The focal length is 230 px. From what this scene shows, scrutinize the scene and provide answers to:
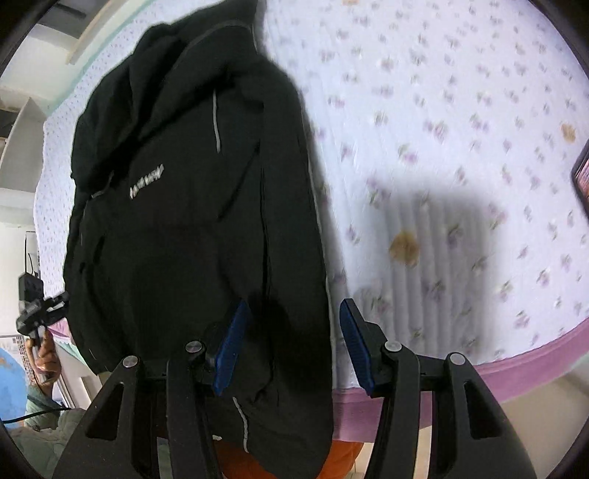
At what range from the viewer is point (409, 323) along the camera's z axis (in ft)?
0.434

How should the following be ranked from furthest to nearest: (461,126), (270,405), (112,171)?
(112,171)
(270,405)
(461,126)

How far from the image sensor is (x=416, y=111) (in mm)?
122

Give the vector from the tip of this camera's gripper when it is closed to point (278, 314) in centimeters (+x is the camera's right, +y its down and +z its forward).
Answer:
(-1.1, 0.2, 1.5)

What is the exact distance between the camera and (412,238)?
0.130m

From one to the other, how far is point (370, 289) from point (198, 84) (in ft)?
0.794

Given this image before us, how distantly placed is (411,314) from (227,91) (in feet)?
0.779

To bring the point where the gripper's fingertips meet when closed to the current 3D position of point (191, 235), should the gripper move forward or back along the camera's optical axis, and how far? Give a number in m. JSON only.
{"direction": "forward", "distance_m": 0.044}

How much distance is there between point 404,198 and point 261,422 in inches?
8.04

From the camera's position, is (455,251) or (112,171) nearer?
(455,251)

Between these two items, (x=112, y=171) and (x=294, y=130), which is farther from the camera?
(x=112, y=171)

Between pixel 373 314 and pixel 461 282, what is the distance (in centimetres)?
6.5

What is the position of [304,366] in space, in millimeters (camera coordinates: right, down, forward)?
(7, 75, 141)

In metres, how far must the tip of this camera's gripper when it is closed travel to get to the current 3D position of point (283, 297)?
0.018

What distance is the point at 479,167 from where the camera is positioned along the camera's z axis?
0.108m

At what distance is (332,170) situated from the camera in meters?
0.148

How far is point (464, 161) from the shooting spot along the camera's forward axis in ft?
0.368

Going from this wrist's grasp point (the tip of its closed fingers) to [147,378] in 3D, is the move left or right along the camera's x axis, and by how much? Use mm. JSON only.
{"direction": "left", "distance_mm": 57}

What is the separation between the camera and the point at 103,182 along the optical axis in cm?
23.1

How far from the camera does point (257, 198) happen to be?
6.06 inches

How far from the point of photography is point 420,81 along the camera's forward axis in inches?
4.61

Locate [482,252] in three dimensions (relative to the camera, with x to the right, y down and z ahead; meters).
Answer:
(0.123, -0.001, 0.111)

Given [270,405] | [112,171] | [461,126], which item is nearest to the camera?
[461,126]

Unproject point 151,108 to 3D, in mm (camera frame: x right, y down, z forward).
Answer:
(-172, -178, 194)

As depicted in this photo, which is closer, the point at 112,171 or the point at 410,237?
the point at 410,237

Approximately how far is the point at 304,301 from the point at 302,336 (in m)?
0.024

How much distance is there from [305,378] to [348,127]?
0.179 m
